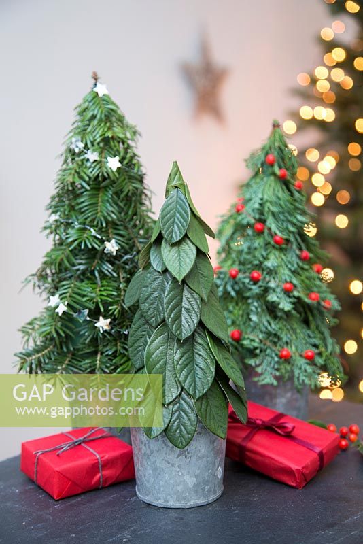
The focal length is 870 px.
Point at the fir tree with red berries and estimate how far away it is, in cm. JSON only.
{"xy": [276, 276], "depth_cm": 127.0}
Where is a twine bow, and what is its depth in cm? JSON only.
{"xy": [72, 445], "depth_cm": 113.4}
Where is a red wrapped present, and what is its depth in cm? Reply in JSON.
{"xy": [77, 461], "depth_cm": 109.8}
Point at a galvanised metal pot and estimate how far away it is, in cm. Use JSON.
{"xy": [179, 469], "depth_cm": 105.4}
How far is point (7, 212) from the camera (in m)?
1.590
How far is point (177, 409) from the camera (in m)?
1.037
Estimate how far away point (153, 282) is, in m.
1.058
